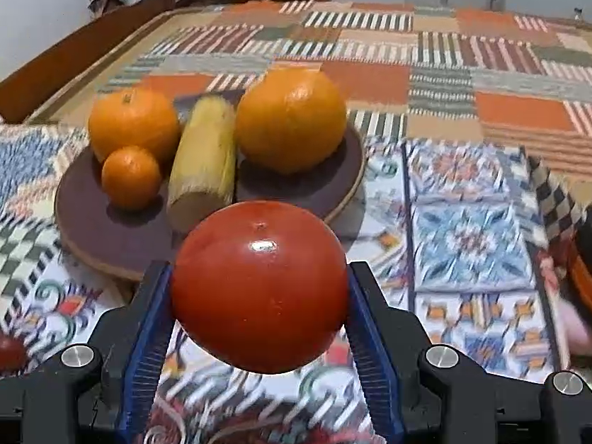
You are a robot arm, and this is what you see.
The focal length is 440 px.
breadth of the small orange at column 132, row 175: 36mm.
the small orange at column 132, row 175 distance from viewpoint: 244mm.
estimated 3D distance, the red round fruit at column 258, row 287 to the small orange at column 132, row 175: 165mm.
